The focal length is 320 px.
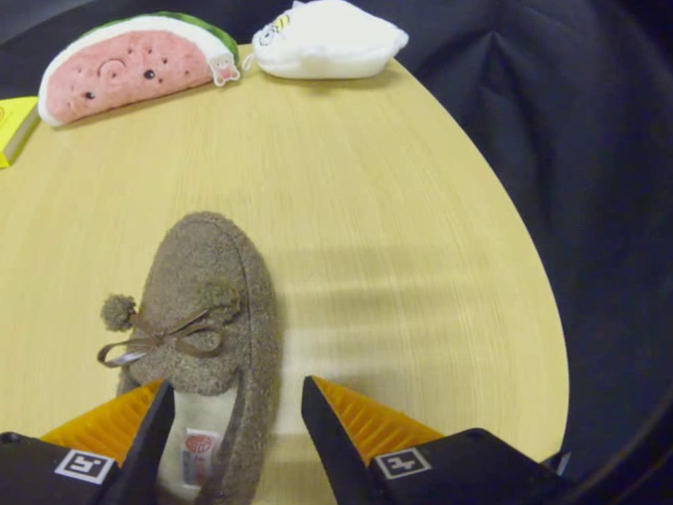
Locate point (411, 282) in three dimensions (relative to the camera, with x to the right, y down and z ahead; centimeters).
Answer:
(6.0, 2.6, 24.7)

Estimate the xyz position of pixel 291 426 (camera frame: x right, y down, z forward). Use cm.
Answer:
(-2.1, 13.3, 18.4)

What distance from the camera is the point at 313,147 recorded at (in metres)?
0.32

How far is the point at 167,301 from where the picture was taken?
6.40 inches

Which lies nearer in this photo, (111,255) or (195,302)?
(195,302)

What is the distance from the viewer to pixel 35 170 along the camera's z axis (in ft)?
0.92

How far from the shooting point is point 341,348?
8.52 inches

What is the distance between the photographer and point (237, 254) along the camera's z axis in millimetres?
190

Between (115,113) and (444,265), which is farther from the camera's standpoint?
(115,113)

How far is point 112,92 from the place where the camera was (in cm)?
29.9

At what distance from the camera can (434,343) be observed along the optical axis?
8.80 inches

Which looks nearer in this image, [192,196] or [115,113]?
[192,196]

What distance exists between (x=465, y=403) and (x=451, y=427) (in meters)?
0.02

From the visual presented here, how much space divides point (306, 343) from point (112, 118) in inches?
16.96

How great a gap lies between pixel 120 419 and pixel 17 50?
0.90 meters

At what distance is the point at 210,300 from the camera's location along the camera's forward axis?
0.16 meters

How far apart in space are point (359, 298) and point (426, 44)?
762 millimetres
